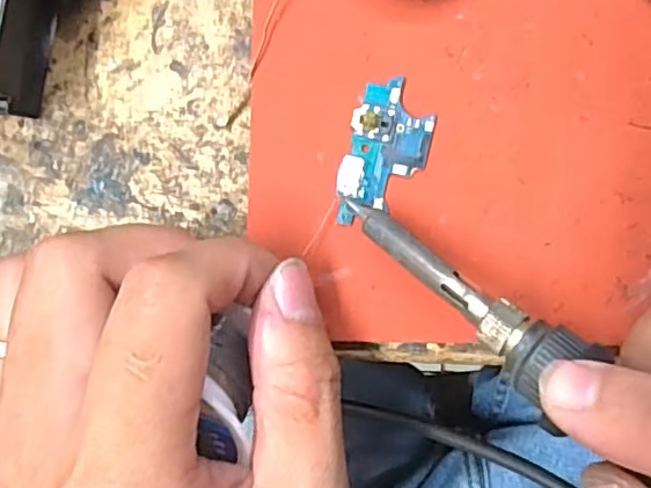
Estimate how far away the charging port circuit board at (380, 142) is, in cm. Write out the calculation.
Endpoints: (403, 76), (368, 206)
True size ≈ 4.1 cm
Size in pixels = √((403 - 368)² + (206 - 76)²) = 135 px
Focal length ≈ 640 px
Distance from the camera = focal length · true size / size in pixels = 640 · 4.1 / 135 = 19.4 cm
